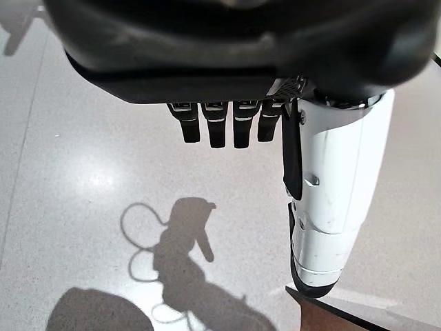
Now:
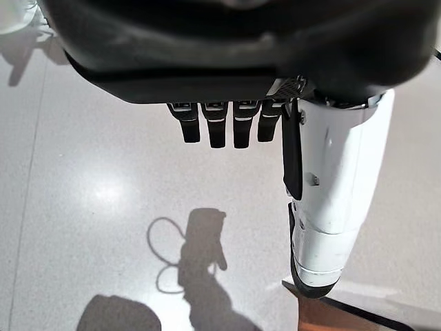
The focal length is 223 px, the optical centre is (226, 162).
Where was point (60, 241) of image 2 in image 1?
[52, 229]
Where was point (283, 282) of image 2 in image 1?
[287, 288]
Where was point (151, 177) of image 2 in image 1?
[155, 168]
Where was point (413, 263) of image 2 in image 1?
[414, 276]
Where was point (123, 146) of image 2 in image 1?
[126, 132]
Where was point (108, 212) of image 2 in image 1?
[106, 202]
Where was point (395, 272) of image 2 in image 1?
[396, 284]
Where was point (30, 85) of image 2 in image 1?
[27, 57]
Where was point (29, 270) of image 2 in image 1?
[15, 259]
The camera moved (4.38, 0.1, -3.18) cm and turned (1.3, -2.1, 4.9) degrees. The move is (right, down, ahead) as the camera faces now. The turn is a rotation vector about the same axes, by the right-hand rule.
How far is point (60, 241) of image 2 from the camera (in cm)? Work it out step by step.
Same point in image 1: (52, 229)
Lens distortion: small
Corrected for the turn = (52, 229) rotated by (-1.3, 2.1, -4.9) degrees = (70, 247)
Disparity in x = 70 - 60 = 10 px
Pixels from centre = 70 - 226 = -156 px
Depth = (focal length × move right - pixels from centre × move ahead) / disparity = (223 × 4.38 - (-156) × (-3.18)) / 10 = (976.74 - 496.08) / 10 = 480.66 / 10 = 48.1 cm
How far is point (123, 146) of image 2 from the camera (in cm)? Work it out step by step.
Same point in image 1: (126, 132)
Lens distortion: small
Corrected for the turn = (126, 132) rotated by (-1.3, 2.1, -4.9) degrees = (134, 146)
Disparity in x = 134 - 123 = 11 px
Pixels from centre = 134 - 226 = -92 px
Depth = (focal length × move right - pixels from centre × move ahead) / disparity = (223 × 4.38 - (-92) × (-3.18)) / 11 = (976.74 - 292.56) / 11 = 684.18 / 11 = 62.2 cm
